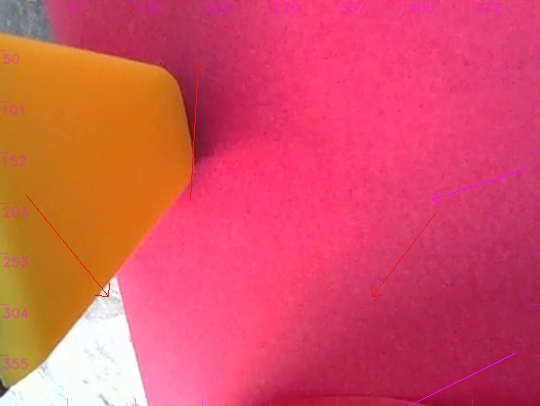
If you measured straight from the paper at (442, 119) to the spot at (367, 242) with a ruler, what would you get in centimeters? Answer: About 1.5 centimetres apart.
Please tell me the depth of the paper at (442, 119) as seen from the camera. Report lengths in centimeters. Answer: It's roughly 6.2 centimetres from the lens.
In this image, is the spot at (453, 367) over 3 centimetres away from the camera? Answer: yes
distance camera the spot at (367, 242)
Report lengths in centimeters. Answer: 6.9 centimetres, roughly.
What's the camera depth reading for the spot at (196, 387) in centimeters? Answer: I'd say 9.4 centimetres.
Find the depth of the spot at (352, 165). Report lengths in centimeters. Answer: It's roughly 6.9 centimetres from the lens.
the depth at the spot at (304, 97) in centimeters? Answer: Around 7.2 centimetres.
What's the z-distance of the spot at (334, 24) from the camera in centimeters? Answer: About 6.8 centimetres.
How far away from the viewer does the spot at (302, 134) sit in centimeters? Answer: About 7.3 centimetres.
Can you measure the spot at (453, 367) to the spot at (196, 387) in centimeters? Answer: Just about 4.4 centimetres.
